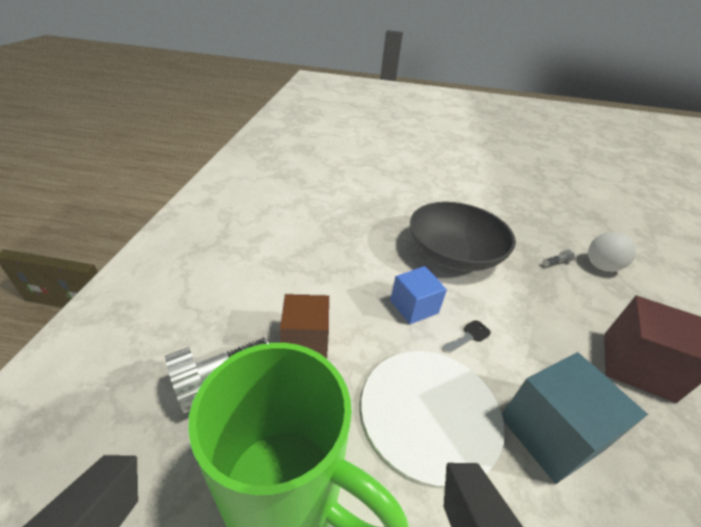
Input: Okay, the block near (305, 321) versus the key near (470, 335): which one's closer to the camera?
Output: The block
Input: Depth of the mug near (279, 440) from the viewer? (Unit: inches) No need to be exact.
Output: 9 inches
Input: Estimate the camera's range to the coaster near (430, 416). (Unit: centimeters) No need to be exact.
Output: 25 centimeters
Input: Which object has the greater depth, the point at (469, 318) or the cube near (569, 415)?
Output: The point at (469, 318)
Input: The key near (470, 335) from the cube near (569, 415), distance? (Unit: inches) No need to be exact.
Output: 4 inches
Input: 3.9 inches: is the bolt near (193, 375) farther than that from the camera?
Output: Yes
